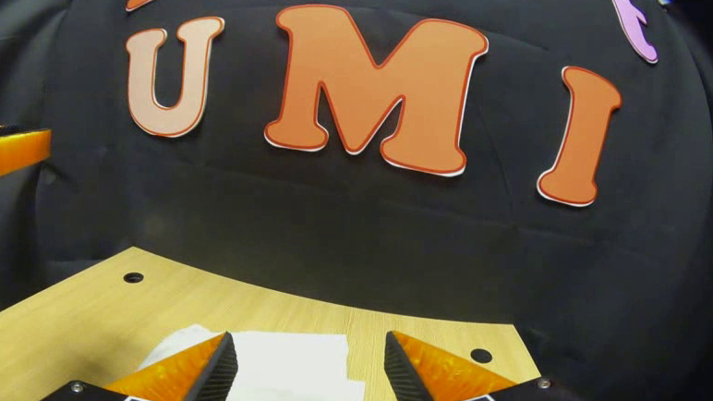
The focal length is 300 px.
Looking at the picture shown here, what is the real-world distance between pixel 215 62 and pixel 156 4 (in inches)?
12.76

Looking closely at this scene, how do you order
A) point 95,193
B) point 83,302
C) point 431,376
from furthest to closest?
point 95,193, point 83,302, point 431,376

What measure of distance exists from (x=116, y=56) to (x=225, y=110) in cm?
43.5

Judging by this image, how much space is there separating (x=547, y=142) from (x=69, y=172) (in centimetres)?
112.5

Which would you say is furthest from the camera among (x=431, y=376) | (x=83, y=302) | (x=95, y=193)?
(x=95, y=193)

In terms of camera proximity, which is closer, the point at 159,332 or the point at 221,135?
the point at 159,332

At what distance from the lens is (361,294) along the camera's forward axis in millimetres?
585

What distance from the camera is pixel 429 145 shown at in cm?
47.8

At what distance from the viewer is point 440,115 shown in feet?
1.51

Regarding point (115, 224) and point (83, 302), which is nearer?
point (83, 302)

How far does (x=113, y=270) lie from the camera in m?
0.52

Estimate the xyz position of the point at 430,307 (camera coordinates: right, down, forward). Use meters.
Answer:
(0.164, 0.250, 0.576)

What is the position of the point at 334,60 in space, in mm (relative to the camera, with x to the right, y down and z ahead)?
(-28, -274, 460)

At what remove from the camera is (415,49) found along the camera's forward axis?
0.44 metres

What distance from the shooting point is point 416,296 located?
1.884 ft

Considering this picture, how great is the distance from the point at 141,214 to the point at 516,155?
2.799 feet

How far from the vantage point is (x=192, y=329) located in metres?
0.42

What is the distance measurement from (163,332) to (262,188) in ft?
1.20

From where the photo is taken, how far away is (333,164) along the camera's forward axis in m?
0.52

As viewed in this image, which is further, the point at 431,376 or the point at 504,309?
the point at 504,309

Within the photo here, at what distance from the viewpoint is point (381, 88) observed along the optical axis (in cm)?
46.2

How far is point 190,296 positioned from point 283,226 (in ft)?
0.89

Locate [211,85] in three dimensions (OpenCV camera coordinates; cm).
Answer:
(-28.5, -27.2, 50.9)
